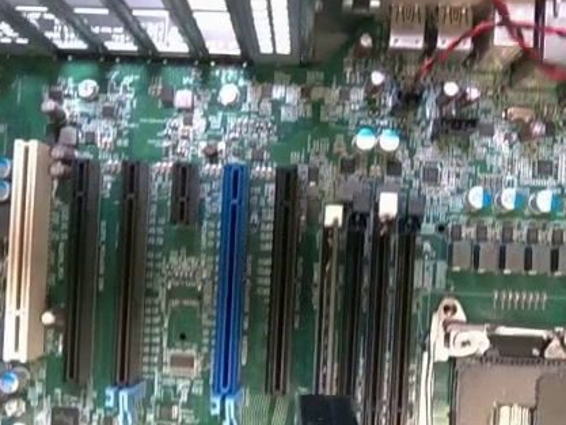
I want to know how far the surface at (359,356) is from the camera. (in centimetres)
about 20.9 cm
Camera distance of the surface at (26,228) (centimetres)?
about 20.6 cm
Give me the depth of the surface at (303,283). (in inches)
about 8.4 in
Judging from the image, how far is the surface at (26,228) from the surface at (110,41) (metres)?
about 0.079 m
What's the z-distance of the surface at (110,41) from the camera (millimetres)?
about 213 mm
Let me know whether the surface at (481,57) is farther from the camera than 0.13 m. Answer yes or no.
yes
